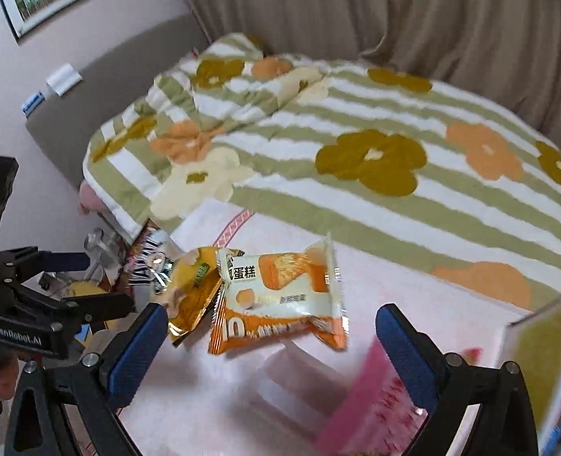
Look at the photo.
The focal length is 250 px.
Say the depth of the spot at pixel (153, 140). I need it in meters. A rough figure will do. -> 0.68
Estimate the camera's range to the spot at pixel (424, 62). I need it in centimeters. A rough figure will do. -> 80
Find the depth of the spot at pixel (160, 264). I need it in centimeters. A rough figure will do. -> 21
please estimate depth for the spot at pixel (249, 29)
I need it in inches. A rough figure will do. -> 42
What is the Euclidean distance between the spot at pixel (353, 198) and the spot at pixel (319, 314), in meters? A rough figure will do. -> 0.38
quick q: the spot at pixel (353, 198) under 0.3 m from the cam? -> Nope.
